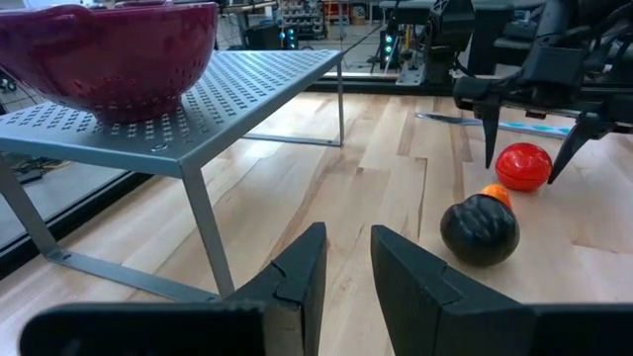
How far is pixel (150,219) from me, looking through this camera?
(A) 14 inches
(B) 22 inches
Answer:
(A) 14 inches
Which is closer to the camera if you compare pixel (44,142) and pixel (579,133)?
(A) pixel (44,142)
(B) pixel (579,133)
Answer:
(A) pixel (44,142)
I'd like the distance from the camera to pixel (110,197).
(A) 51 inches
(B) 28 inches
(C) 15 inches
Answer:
(C) 15 inches
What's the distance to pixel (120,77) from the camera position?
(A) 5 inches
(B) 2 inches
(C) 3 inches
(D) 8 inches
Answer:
(D) 8 inches
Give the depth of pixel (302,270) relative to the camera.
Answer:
3 inches
